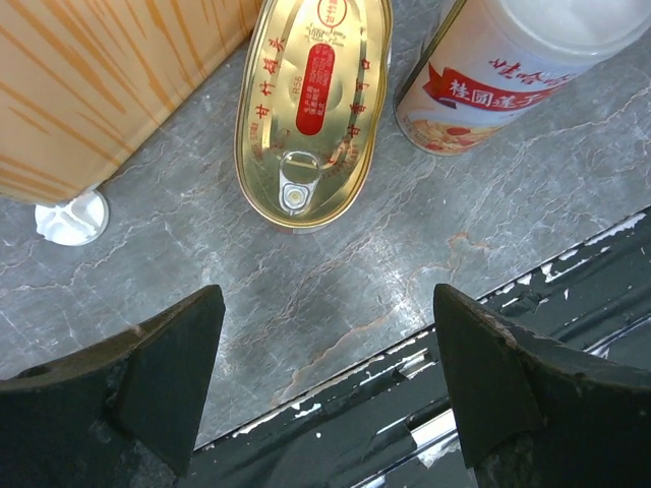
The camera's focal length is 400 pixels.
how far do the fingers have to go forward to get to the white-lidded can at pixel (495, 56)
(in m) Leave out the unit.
0.067

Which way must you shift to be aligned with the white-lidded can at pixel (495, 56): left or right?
right

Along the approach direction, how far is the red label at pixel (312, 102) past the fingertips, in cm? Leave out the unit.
10.4

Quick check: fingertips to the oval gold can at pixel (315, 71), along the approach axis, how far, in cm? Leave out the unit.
11.8

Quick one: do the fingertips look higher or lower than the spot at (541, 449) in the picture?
Higher

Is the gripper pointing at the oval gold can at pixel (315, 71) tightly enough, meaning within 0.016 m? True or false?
False

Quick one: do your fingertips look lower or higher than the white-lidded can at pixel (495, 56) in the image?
Lower

